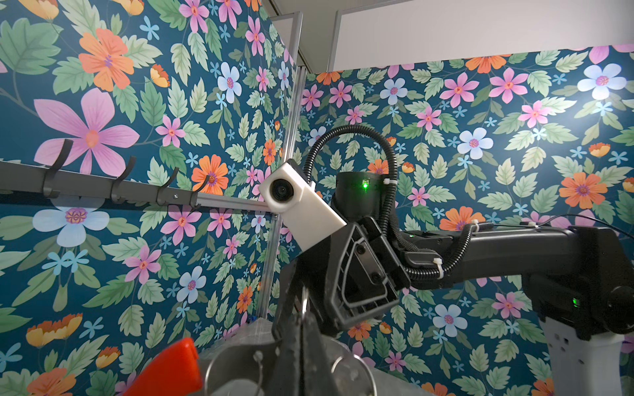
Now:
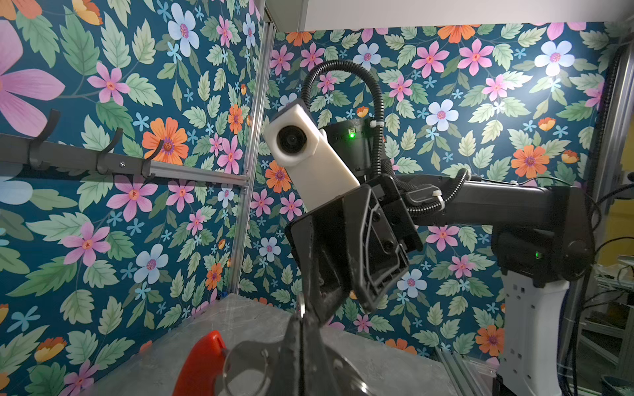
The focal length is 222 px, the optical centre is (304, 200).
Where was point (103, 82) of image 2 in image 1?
[166, 130]
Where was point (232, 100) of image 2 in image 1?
[267, 135]
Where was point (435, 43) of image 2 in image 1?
[463, 74]
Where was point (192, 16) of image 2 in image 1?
[236, 70]
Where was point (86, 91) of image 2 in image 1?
[154, 138]
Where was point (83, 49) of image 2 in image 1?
[154, 106]
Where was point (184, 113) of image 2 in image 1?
[226, 150]
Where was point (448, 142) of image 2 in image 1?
[483, 170]
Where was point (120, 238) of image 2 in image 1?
[168, 260]
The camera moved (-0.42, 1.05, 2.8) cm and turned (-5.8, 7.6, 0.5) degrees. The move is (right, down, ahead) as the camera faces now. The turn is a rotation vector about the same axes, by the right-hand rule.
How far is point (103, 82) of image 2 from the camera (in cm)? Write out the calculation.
Match in image 1: (166, 130)
Lens distortion: small, but non-square pixels can throw off triangulation
Depth by eye ≈ 37.4 cm
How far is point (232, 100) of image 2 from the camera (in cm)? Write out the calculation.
Match in image 1: (267, 135)
Lens distortion: small
With the camera's turn undone = (267, 135) rotated by (5.8, -7.6, -0.5) degrees = (233, 108)
Disparity in y = 108 − 100 = 8 px, too small to triangulate
Depth by eye ≈ 70.3 cm
